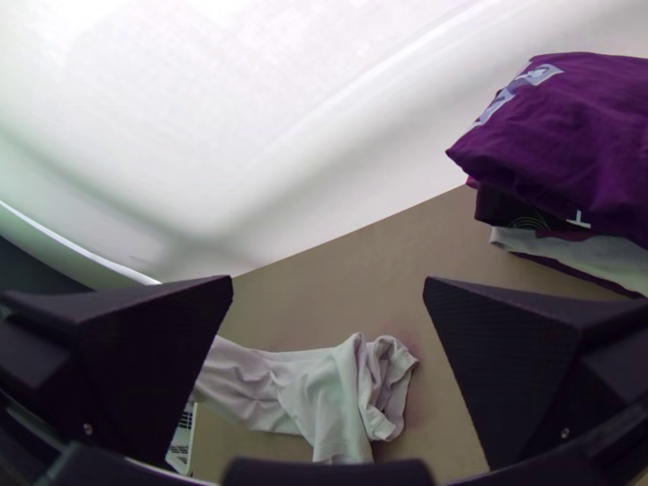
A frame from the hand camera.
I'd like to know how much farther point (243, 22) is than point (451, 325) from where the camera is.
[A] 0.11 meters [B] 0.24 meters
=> B
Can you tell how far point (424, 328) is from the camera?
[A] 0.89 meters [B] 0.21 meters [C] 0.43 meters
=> C
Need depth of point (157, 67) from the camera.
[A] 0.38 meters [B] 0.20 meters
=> A
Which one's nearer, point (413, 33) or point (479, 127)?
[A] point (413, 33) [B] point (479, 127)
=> B
